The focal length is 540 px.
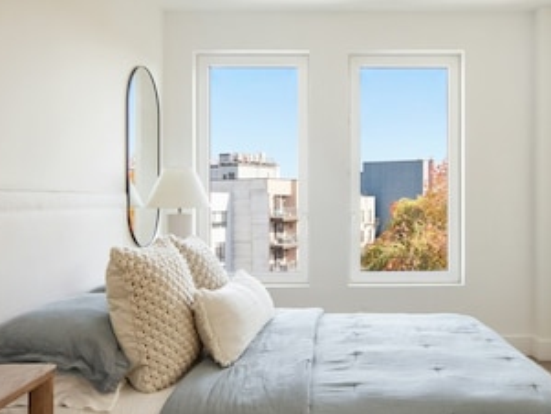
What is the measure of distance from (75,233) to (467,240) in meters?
2.72

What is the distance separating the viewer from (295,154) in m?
4.25

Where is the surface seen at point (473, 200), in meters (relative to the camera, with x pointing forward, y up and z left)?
(3.99, 0.05, -1.52)

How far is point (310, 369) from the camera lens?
6.36 ft

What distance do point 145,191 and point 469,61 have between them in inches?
100

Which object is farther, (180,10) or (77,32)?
(180,10)

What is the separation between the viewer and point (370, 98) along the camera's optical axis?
4.24 meters

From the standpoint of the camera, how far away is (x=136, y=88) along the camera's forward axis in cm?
363

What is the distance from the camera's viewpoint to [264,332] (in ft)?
8.06

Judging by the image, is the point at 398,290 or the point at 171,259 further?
the point at 398,290

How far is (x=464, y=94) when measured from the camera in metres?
4.05

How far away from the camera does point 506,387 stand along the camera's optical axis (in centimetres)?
169

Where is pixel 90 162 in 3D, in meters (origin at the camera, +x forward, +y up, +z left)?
(2.97, 0.22, 0.94)

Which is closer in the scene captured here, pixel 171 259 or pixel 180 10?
pixel 171 259

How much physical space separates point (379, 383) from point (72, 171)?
1.83 metres

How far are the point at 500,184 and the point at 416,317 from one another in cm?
174

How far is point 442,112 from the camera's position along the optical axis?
420cm

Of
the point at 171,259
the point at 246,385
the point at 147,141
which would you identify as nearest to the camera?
the point at 246,385

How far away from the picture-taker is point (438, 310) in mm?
3994

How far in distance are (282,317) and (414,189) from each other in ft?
6.27

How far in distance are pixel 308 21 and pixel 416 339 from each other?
2.73m

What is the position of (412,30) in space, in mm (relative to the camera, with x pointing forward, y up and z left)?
(4071, 1328, -1053)

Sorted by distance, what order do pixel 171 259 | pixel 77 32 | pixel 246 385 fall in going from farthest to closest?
pixel 77 32 > pixel 171 259 > pixel 246 385
